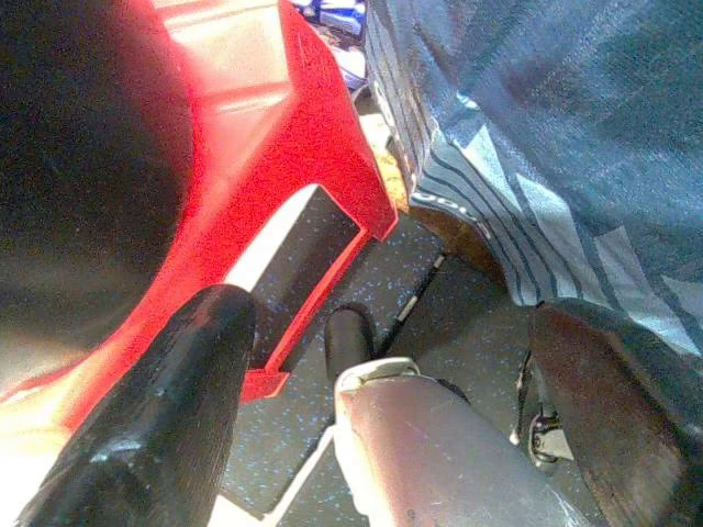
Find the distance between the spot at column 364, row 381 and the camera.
Depth: 327 mm.
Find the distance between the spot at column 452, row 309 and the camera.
Depth: 663 mm.
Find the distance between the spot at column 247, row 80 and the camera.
Depth: 218 mm.
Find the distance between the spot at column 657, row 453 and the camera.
Depth: 64 mm.
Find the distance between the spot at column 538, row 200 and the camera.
Depth: 394 mm.
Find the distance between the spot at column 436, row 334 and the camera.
Depth: 663 mm.
